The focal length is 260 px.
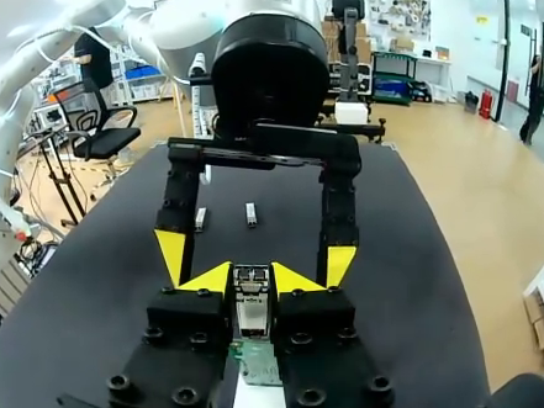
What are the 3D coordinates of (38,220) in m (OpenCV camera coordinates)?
(-0.720, 0.081, 0.569)

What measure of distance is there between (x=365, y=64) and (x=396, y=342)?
10.990 ft

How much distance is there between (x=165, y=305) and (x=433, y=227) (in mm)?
445

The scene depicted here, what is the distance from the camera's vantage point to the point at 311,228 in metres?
0.41

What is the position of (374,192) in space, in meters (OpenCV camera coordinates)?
(0.200, -0.018, 0.481)

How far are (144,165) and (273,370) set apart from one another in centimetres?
58.5

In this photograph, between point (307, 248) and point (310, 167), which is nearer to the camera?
point (307, 248)

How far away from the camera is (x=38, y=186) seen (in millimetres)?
1954

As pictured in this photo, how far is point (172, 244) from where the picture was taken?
15.0 centimetres

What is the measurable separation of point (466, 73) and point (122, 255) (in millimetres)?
5174

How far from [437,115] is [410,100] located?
48.2 cm

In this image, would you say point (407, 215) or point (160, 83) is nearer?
point (407, 215)

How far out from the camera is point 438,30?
283.7cm

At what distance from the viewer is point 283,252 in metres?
0.38

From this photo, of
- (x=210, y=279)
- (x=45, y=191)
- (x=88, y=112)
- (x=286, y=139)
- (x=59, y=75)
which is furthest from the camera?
(x=59, y=75)

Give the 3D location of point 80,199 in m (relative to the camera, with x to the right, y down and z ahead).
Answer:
(-1.600, 0.011, 1.766)

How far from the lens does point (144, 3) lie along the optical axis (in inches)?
118.76

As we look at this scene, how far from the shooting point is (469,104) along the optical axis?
3099 millimetres

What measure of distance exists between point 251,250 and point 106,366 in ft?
0.87

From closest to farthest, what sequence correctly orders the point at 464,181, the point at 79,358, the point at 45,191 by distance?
the point at 79,358
the point at 464,181
the point at 45,191

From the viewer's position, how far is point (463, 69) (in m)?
3.15

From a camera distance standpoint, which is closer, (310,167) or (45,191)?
(310,167)

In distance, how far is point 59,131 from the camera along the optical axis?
1.06 metres
